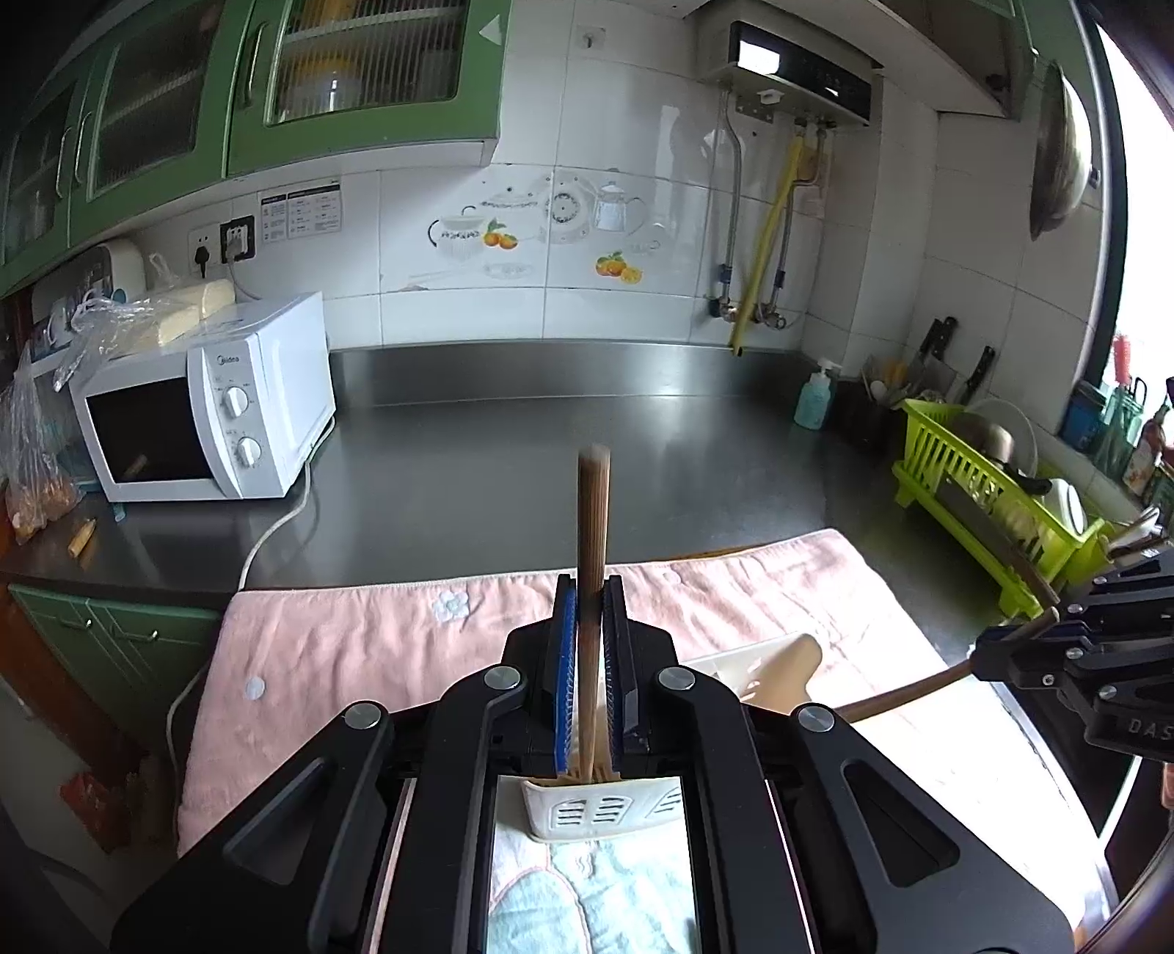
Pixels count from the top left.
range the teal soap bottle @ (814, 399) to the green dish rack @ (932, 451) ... 33.9 cm
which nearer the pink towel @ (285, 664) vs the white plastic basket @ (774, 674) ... the white plastic basket
